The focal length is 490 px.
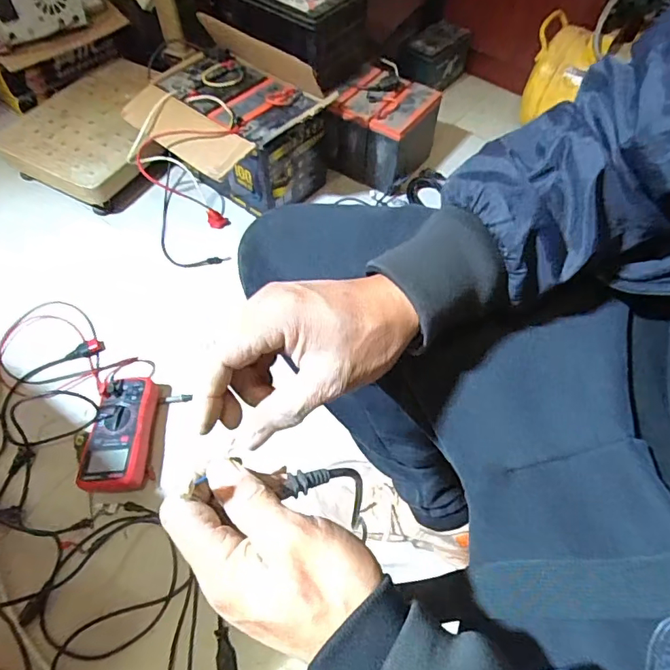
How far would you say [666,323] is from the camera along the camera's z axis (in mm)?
347

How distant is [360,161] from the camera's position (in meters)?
1.110

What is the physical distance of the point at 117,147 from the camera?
40.97 inches

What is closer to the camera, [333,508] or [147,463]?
[333,508]

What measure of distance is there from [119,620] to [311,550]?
1.965 ft

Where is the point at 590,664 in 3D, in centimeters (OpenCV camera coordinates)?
(14.1, 18.1, 26.9)

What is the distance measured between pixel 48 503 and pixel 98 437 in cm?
12.1

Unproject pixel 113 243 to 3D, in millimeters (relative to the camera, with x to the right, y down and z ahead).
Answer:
(-461, -190, 1014)

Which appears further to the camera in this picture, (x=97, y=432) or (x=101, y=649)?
(x=97, y=432)

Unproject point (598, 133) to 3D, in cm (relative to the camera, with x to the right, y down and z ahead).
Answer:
(16.4, -12.6, 30.4)

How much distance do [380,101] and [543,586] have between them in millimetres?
989

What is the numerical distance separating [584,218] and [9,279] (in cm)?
103.1

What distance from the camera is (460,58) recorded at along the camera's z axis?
129.5 centimetres

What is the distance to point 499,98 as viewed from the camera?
1334mm

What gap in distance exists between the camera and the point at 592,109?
0.313 meters

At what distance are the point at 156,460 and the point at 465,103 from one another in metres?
1.170

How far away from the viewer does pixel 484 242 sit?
302mm

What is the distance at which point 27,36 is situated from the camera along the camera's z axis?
103.0cm

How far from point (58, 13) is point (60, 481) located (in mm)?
960

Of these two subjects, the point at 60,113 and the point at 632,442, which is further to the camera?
the point at 60,113

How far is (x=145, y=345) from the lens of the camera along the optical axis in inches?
35.31

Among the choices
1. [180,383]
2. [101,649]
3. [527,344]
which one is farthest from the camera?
[180,383]

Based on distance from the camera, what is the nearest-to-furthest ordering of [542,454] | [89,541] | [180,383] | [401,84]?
1. [542,454]
2. [89,541]
3. [180,383]
4. [401,84]
